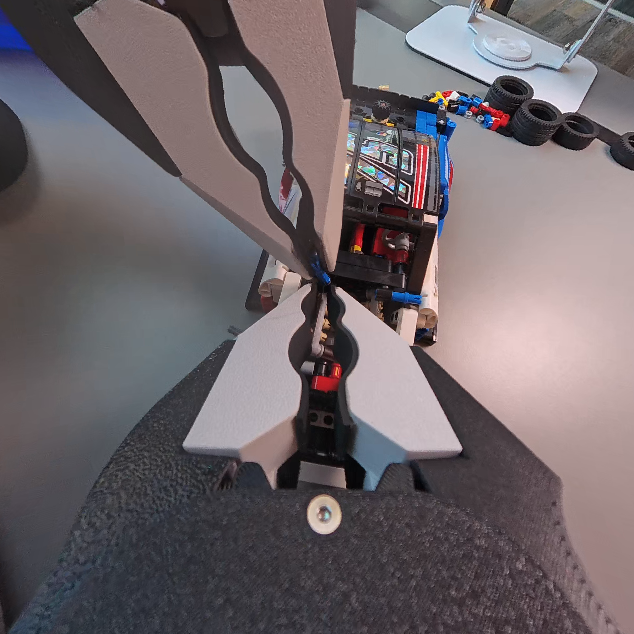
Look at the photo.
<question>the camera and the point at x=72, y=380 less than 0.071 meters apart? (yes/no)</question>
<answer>no</answer>
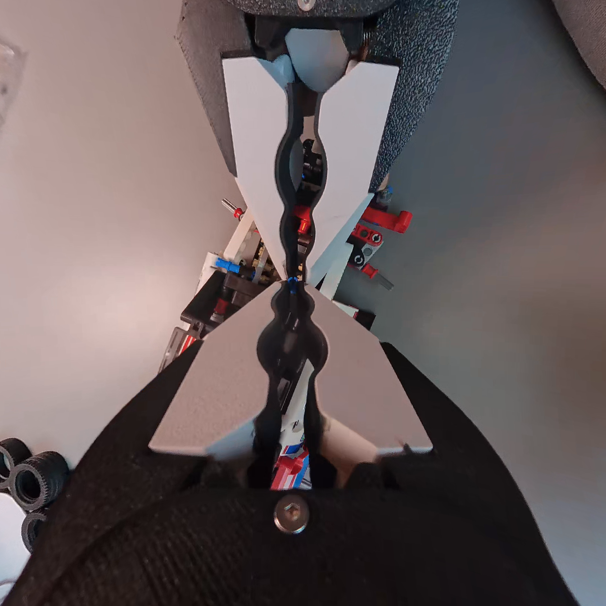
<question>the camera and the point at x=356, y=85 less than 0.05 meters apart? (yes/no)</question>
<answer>no</answer>
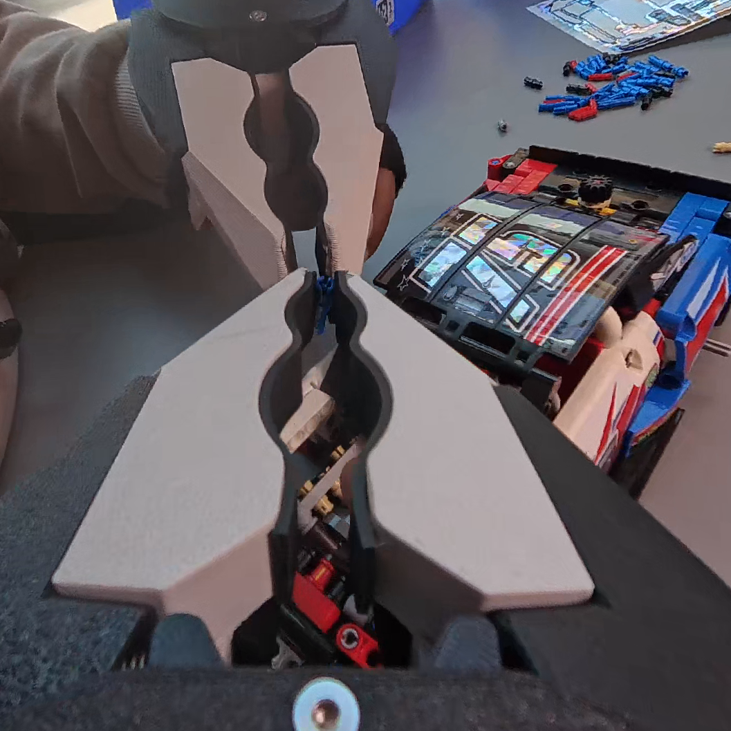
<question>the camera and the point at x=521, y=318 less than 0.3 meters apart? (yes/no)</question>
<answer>yes</answer>
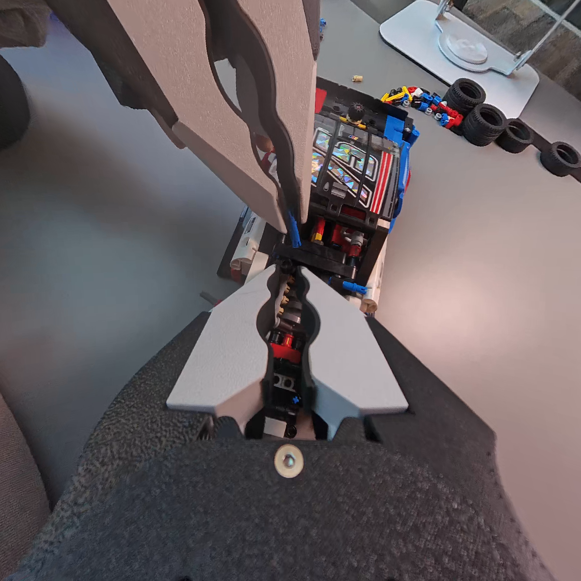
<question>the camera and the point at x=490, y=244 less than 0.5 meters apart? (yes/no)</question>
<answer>yes</answer>
